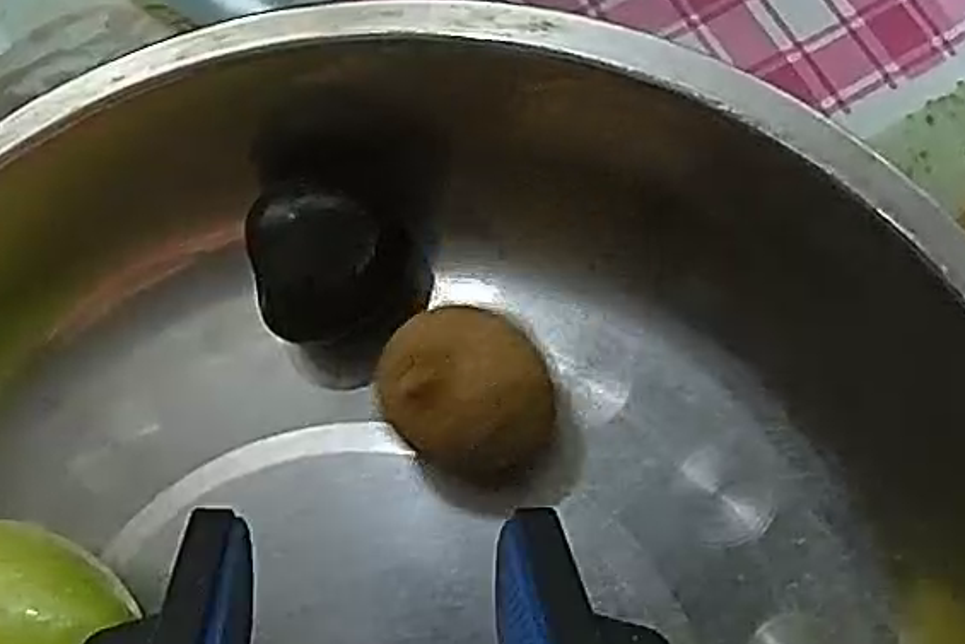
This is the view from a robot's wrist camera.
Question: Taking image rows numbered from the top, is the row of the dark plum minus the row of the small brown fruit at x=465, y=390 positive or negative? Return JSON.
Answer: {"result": "negative"}

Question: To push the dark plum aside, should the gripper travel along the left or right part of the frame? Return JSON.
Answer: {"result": "left"}

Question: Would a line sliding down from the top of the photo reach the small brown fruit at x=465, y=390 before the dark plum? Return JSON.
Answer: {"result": "no"}

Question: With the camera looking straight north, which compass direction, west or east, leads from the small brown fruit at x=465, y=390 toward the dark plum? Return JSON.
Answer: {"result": "west"}

